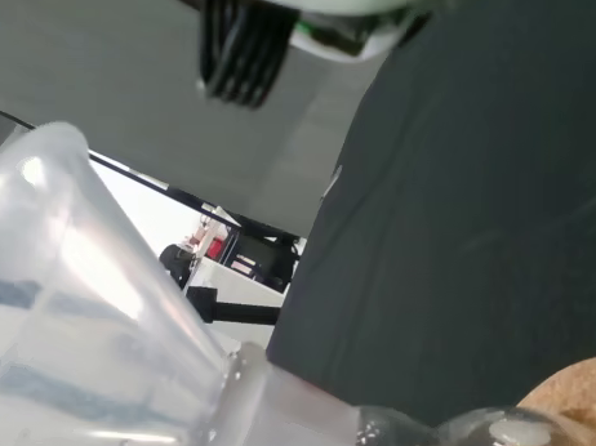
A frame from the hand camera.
Operator: Would you say point <427, 75> sits under 2 m away from the camera?
Robot: yes
Operator: How far does the camera sit from point <217, 134> in meters? Number only.
Robot: 1.86
Operator: Report the depth difference of point <312, 107> with respect to point <138, 263>. Use meters. Number only.
Robot: 1.62
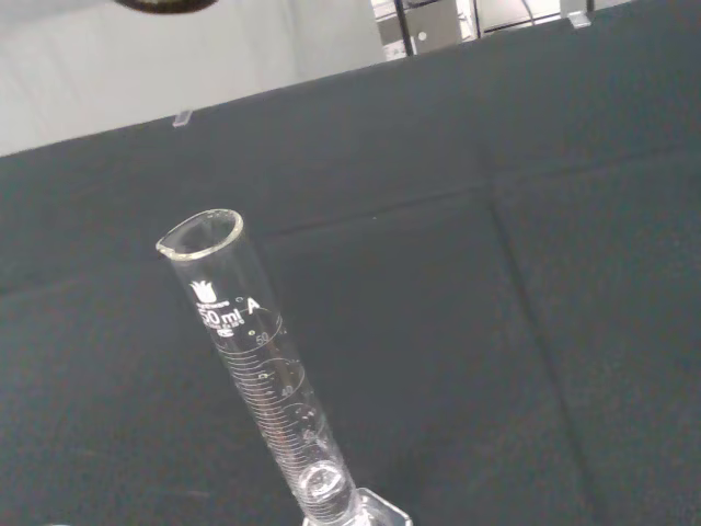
Operator: Would you say the cylinder near <268, 378> sits under 0.2 m away from the camera?
Robot: no
Operator: How far does the camera sit from point <54, 398> in meters? Number only.
Robot: 0.48
Operator: Report the depth difference of point <114, 141> with respect to point <233, 350>. Use meters. Number only.
Robot: 0.60
